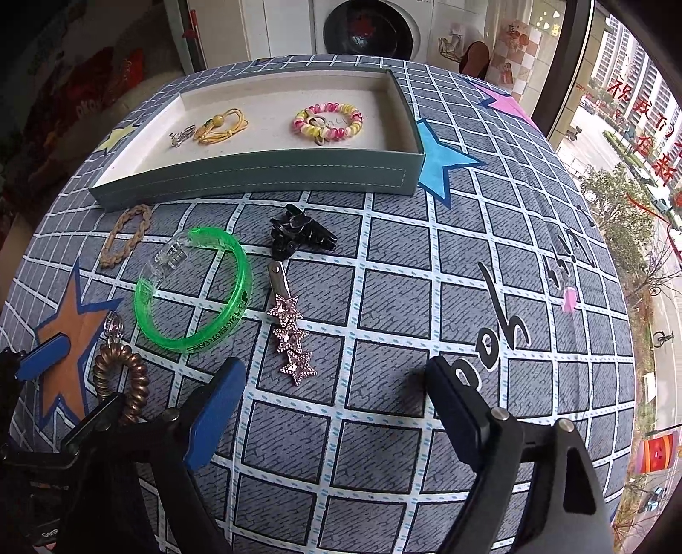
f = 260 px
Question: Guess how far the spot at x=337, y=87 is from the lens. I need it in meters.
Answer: 0.254 m

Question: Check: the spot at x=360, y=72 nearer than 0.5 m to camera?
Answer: Yes

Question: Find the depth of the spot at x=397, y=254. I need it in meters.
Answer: 0.146 m

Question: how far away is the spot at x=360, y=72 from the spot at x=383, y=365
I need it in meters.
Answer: 0.321 m

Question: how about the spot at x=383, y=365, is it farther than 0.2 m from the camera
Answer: No

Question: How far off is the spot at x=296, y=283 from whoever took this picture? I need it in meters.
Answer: 0.140 m

